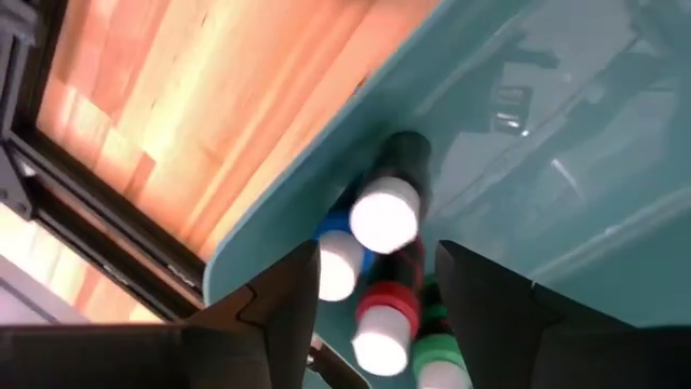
Should the jaws be shifted right to match up with the teal bin at (538,85)?
A. Yes
B. No
=> A. Yes
Fingertips: closer than 5.8 centimetres to the white cap at (384,212)?
A. No
B. Yes
=> B. Yes
tell me up or down in the wrist image to point at the teal bin at (538,85)
A. down
B. up
=> B. up
how far is the teal bin at (538,85) in front of gripper along the direction its pointing
A. 21 centimetres
B. 10 centimetres
=> B. 10 centimetres
